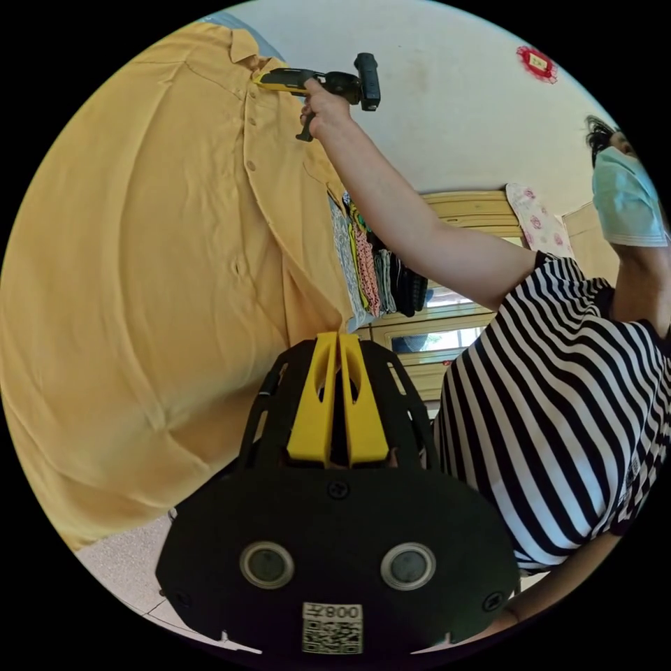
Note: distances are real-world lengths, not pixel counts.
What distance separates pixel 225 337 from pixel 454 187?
2.252 m

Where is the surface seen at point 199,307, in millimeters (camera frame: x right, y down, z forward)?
(-104, -27, 127)

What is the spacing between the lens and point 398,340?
185.9 centimetres

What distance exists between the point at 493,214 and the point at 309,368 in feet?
7.366

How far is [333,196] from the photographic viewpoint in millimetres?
555

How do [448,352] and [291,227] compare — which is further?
[448,352]

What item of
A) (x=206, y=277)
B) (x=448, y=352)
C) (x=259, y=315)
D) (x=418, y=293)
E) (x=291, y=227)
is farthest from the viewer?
(x=448, y=352)

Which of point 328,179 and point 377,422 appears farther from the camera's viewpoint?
point 328,179

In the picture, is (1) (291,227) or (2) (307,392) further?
(1) (291,227)

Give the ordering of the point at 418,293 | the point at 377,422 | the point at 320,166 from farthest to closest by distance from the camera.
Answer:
the point at 418,293 → the point at 320,166 → the point at 377,422

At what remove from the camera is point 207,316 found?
134 mm

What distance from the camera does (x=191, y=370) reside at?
113 millimetres

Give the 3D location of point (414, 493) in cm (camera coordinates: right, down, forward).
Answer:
(2.3, 4.4, 4.4)

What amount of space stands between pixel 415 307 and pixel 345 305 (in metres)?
0.858

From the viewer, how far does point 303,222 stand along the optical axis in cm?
33.7

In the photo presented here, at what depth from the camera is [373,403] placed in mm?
79

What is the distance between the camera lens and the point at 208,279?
0.138 m

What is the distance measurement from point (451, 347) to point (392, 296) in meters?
0.967

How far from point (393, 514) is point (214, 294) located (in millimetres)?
178

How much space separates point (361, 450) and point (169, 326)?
0.135 meters

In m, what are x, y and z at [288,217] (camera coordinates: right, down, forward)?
(-0.080, -0.205, 0.281)

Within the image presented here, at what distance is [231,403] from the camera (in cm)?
14.2

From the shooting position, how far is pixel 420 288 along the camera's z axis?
1.148 meters
